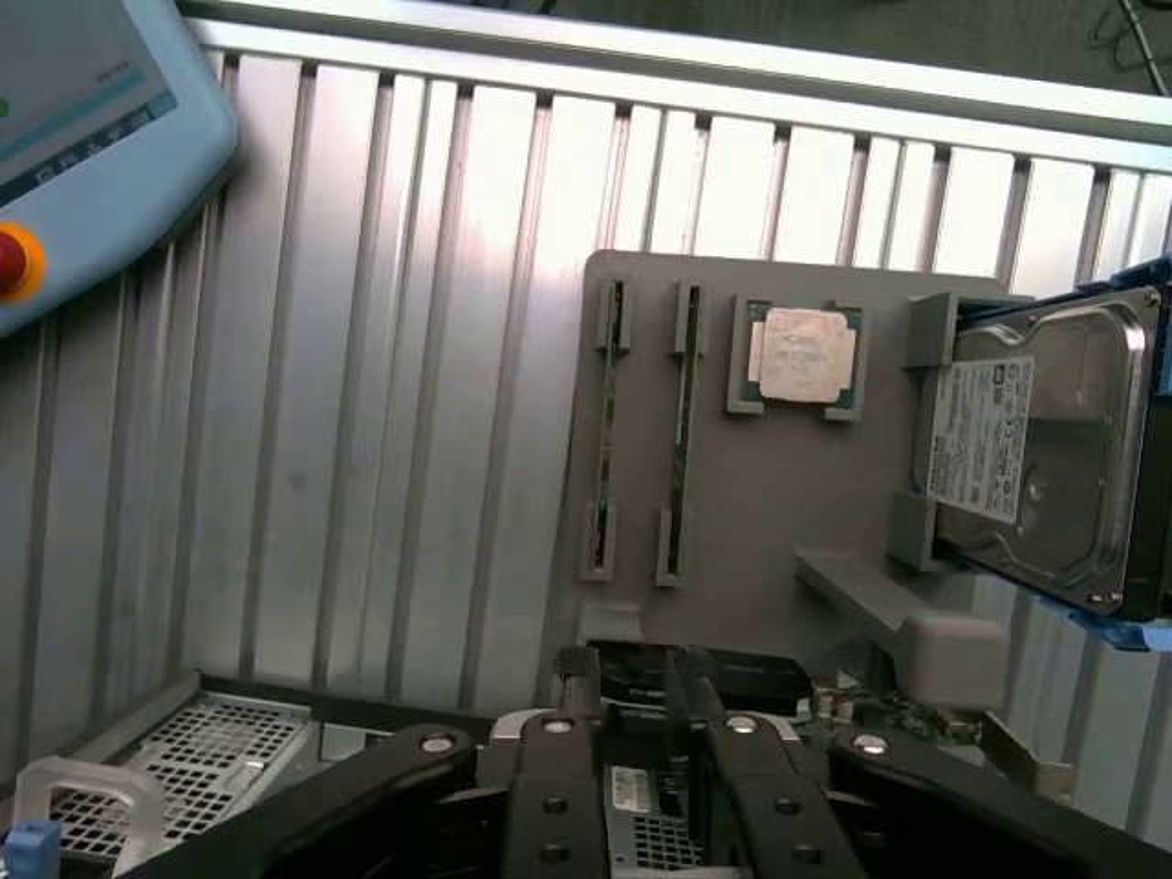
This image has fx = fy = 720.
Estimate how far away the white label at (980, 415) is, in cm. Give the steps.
True span ≈ 6.0 cm
Edges: (970, 509), (987, 362)
Apparent span = √((987 - 970)² + (509 - 362)²) = 148 px
Depth = focal length · true span / apparent span = 720 · 6.0 / 148 = 29.2 cm
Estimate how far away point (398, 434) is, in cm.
36.9
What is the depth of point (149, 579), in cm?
37.6
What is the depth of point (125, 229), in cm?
33.1
